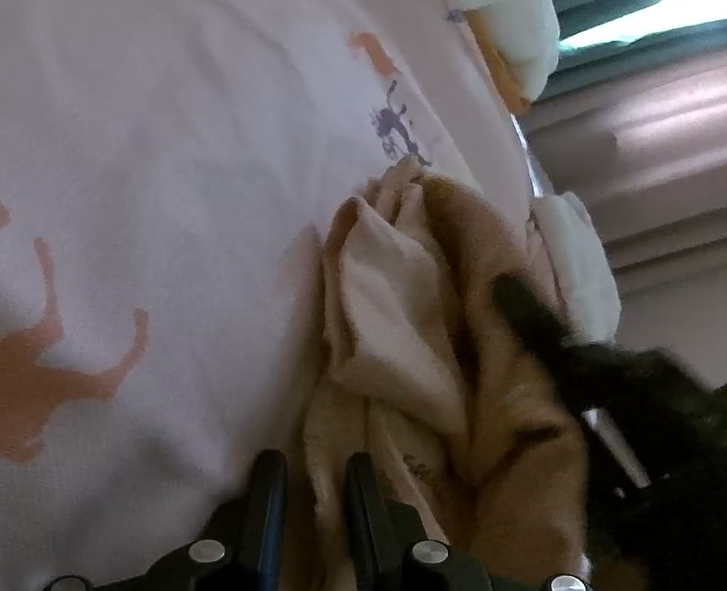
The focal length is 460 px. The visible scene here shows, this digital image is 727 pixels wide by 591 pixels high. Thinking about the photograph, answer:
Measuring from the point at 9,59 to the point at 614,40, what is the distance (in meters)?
1.500

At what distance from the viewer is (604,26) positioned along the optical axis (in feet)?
3.439

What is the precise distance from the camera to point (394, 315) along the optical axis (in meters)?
0.139

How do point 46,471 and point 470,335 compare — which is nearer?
point 46,471

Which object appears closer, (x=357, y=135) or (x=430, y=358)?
(x=430, y=358)

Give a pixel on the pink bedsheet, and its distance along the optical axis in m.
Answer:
[55, 64], 0.077 m

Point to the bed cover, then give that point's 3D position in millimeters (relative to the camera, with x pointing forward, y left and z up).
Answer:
(92, 87), at (87, 62, 52)

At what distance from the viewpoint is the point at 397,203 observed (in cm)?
20.1

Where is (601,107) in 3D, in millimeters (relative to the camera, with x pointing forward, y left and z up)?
(1228, -764, 612)

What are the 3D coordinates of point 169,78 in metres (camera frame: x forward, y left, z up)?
(0.114, 0.054, 0.065)

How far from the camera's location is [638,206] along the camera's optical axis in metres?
1.446

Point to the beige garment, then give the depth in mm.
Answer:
(411, 346), 136 mm

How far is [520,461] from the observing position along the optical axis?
0.125 metres

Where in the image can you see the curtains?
(707, 138)

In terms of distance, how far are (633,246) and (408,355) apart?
6.015 ft

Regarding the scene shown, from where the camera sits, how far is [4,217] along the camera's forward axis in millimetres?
60

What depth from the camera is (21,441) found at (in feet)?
0.180

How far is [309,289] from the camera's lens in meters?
0.145

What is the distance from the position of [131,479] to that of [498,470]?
105 mm

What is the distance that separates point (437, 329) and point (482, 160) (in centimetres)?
46.6
